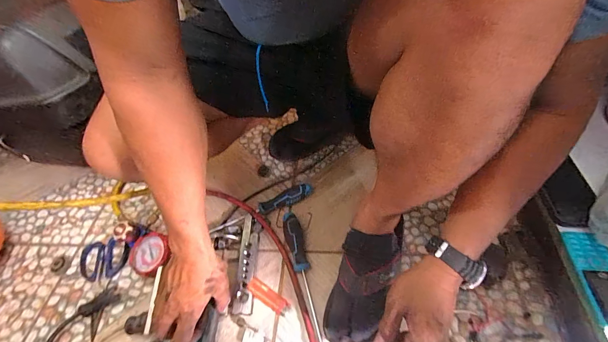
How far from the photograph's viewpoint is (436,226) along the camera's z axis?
573 mm

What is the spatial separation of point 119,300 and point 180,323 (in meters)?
0.18

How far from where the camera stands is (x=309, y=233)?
589mm

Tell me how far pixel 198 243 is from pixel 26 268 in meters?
0.41

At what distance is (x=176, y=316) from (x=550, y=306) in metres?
0.57

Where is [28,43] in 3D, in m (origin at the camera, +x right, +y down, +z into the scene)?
(-0.517, -0.241, 0.607)

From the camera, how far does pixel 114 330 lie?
0.51 metres

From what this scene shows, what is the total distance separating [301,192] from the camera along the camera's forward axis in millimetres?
625

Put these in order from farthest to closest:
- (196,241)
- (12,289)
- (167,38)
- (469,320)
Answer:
(12,289), (469,320), (196,241), (167,38)

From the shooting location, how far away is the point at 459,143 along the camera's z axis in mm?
237

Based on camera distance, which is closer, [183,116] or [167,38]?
[167,38]

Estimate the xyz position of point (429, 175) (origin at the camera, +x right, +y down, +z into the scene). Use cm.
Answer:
(12.1, 0.4, 28.5)

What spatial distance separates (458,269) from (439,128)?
195 mm

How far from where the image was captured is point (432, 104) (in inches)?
8.95

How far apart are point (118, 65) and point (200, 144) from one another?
0.13m

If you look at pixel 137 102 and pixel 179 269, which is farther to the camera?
pixel 179 269

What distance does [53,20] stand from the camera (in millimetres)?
593

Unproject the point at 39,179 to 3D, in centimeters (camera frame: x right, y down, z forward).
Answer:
(-62.5, 2.0, 76.6)

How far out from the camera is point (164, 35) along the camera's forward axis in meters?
0.32

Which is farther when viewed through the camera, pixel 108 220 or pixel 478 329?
pixel 108 220

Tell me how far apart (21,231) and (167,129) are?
20.44 inches

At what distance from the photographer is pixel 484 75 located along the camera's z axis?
185mm

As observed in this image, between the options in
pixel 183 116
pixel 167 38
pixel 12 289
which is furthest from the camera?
pixel 12 289
